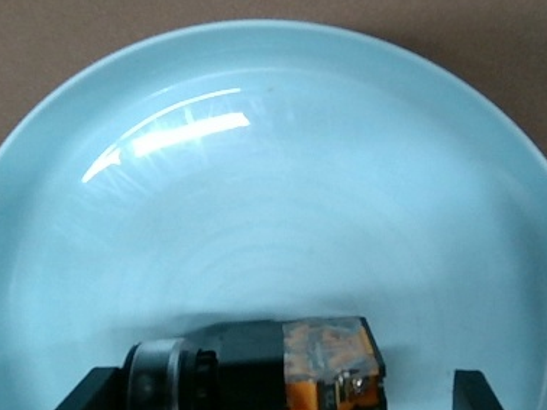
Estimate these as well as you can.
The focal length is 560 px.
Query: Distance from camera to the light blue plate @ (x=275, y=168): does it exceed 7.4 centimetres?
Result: Yes
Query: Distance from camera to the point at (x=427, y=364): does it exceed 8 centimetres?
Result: Yes
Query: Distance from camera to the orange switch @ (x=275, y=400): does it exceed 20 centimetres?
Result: No
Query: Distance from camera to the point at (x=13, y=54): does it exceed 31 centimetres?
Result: No
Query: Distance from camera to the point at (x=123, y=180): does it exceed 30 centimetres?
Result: No
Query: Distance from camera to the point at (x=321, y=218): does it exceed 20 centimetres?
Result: No
